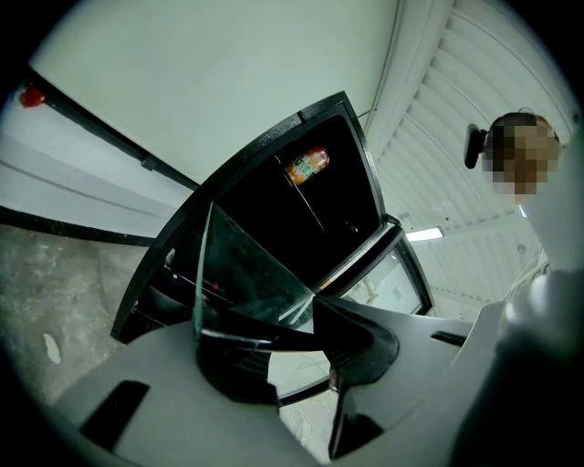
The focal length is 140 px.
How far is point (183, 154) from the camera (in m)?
0.601
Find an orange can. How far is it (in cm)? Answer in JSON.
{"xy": [308, 164], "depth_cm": 28.1}
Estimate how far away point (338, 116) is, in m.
0.194
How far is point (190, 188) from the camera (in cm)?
81.9
